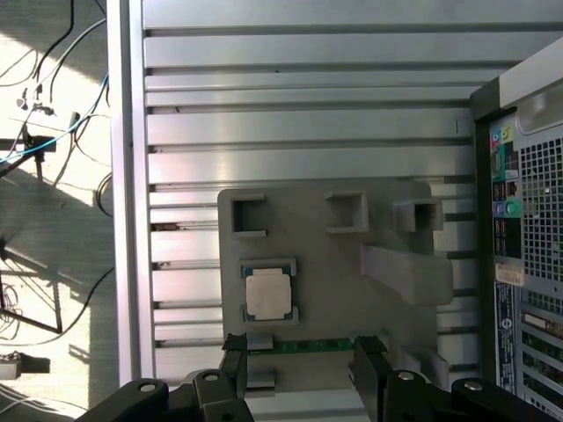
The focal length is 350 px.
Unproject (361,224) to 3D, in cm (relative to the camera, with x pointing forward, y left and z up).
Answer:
(31.9, -7.3, -0.9)

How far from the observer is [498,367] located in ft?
1.129

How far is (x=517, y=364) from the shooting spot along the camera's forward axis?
0.341m

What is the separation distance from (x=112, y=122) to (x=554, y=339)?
0.455 metres

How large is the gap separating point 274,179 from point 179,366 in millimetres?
213

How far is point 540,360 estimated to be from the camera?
1.028ft

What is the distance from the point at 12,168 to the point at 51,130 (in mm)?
169

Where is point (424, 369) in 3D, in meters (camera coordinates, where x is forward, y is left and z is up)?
(0.337, -0.140, -0.151)

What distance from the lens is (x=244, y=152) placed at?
354 mm

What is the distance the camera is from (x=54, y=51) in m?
1.150

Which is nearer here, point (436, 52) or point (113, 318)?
point (436, 52)

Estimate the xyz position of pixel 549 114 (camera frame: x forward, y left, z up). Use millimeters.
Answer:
(274, -214, 80)

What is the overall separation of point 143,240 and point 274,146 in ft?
0.535

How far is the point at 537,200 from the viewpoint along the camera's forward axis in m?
0.288

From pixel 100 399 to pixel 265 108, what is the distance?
1253 mm

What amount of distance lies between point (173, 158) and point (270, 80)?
12.7cm

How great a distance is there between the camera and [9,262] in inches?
45.45

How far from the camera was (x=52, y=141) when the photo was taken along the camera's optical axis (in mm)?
1124

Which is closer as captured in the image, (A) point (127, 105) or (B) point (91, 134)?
(A) point (127, 105)

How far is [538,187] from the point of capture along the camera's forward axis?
0.932 ft
